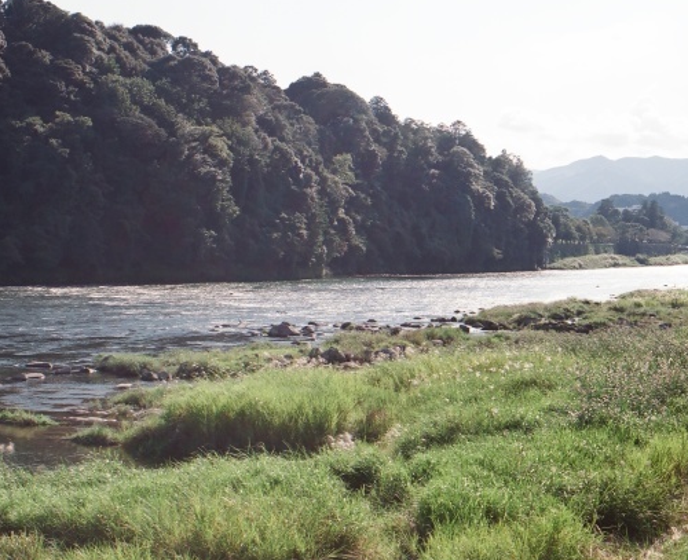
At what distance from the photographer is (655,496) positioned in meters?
7.78

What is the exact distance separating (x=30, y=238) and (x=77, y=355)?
38.1 m

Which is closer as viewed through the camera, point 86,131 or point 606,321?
point 606,321

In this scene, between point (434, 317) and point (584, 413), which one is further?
point (434, 317)

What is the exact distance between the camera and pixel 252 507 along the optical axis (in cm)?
766

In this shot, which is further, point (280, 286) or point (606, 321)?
point (280, 286)

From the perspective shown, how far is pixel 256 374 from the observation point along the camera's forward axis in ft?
60.2

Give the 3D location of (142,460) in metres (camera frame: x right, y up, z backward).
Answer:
(-3.64, -3.24, -14.13)

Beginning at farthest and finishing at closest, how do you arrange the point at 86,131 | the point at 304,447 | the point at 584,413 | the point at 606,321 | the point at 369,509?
the point at 86,131, the point at 606,321, the point at 304,447, the point at 584,413, the point at 369,509

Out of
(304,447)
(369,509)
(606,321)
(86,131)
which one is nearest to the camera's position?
(369,509)

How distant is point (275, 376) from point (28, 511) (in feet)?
27.7

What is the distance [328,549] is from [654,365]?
7170 mm

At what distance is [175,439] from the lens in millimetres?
14530

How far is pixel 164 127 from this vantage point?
74388mm

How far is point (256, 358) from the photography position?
82.7ft

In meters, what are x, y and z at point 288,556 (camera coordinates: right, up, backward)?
(-0.50, -2.45, -7.08)

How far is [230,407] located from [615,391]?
6.93 metres

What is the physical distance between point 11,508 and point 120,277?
6127cm

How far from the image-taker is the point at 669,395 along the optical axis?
10833 mm

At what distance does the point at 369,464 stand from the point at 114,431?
8.15m

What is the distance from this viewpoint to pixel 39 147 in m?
63.2

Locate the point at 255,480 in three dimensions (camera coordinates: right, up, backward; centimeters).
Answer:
(-100, -225, -887)

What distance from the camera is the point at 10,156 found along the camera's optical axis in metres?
62.8
